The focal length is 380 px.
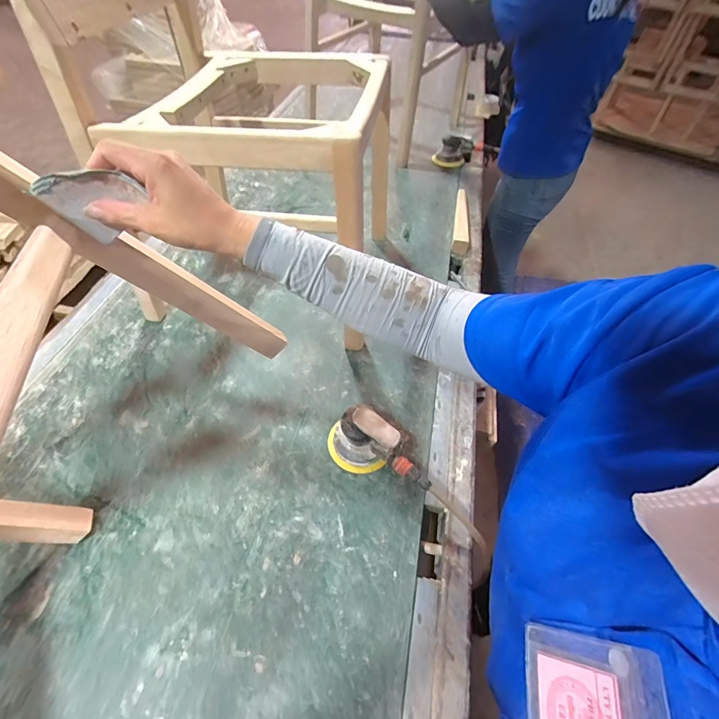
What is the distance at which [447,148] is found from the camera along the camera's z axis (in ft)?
4.93

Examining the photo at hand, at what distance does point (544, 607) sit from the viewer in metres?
0.25

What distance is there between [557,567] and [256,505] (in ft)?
1.68

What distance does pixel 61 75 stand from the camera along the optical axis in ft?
1.77

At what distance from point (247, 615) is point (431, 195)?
133.8 cm

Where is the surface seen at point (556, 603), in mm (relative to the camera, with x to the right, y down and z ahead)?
(125, 154, 242)

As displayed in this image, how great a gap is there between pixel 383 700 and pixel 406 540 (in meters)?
0.20

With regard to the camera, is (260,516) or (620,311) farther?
(260,516)

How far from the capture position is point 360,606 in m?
0.56

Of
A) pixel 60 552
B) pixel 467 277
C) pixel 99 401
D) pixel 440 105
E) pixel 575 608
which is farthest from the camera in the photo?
pixel 440 105

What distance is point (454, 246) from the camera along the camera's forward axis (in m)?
1.13

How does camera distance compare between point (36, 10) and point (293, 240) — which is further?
point (36, 10)

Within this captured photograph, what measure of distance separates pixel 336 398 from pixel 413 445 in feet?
0.59

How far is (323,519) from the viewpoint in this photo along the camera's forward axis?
0.64 m

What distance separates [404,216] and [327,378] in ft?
2.35

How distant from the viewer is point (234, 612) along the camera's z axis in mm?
550

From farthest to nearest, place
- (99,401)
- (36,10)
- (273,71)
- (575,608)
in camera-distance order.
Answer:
(273,71) → (99,401) → (36,10) → (575,608)

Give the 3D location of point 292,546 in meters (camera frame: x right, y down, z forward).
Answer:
(-0.106, 0.297, 0.608)

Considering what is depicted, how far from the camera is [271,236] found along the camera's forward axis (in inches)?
13.30

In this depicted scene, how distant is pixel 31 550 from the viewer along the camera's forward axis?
0.60 meters

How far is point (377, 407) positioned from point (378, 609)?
0.35 metres

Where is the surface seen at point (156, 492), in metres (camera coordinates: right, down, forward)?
(-0.349, 0.228, 0.657)

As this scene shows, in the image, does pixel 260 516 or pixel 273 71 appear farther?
pixel 273 71
